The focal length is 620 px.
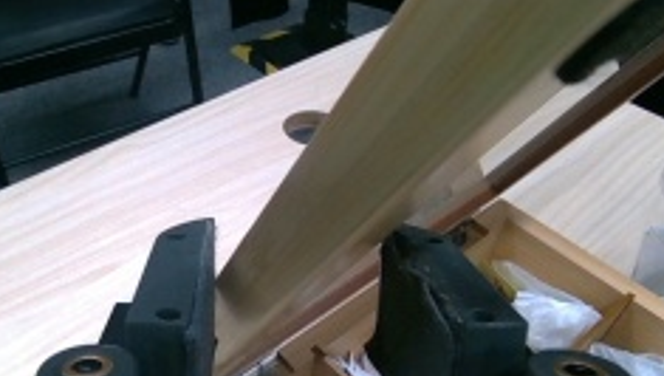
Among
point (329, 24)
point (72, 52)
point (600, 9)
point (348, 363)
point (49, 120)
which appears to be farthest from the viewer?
point (329, 24)

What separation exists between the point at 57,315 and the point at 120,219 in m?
0.088

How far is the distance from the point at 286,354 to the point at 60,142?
1.343 metres

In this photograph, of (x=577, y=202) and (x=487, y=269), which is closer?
(x=487, y=269)

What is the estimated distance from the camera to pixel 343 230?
0.085m

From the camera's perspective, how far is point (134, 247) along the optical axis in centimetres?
38.9

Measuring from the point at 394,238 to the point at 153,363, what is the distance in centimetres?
4.4

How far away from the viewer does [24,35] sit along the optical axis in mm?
991

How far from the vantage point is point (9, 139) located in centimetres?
141.3

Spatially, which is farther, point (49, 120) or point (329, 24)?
point (329, 24)

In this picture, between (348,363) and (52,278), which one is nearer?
(348,363)

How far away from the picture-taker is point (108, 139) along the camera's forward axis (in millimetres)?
1448

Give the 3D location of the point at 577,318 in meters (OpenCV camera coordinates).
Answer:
(0.111, 0.060, 0.294)

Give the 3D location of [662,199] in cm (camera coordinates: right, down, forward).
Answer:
(16.8, 0.7, 34.2)

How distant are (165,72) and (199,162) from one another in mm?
1327

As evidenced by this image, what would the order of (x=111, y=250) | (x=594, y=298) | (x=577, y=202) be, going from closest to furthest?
(x=594, y=298), (x=111, y=250), (x=577, y=202)

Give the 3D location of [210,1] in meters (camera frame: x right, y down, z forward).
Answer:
(-0.408, -0.612, 2.047)

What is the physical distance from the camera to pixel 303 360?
0.830 ft

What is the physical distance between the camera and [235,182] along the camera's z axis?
1.480ft

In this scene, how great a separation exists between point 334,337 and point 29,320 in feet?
0.627

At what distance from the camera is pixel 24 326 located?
0.331 m

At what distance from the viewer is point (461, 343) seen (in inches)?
2.98

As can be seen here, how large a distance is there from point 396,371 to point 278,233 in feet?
0.092
